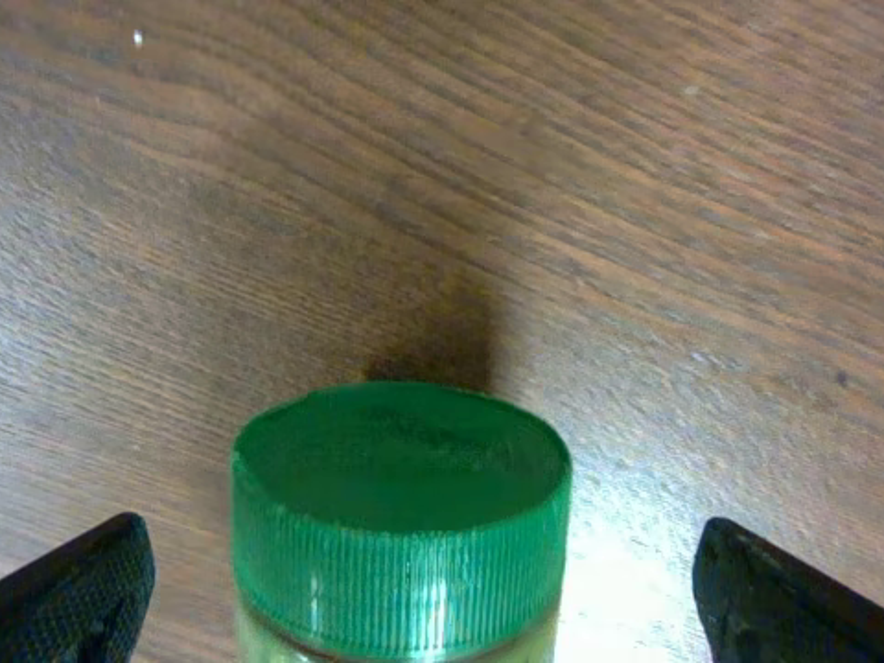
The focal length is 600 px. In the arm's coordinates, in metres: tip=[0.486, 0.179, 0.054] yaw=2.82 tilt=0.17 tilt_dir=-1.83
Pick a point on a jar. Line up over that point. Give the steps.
Jar: pixel (402, 477)
Where the gripper would land: (418, 548)
Offset right in the picture ≈ -0.003 m
Offset up in the picture ≈ 0.006 m
Picture right, in the arm's axes = (cos(yaw), sin(yaw)) = (cos(2.82), sin(2.82)) = (-0.949, 0.316)
Picture up, in the arm's axes = (-sin(yaw), cos(yaw)) = (-0.316, -0.949)
Move = offset right × picture right + offset up × picture up = -0.003 × (-0.949, 0.316) + 0.006 × (-0.316, -0.949) = (0.001, -0.007) m
Goal = tip + move = (0.486, 0.179) + (0.001, -0.007) = (0.487, 0.172) m
Length of the move = √(0.001² + (-0.007)²) = 0.007 m
Lined up already (within 0.02 m)? 0.007 < 0.02, so yes
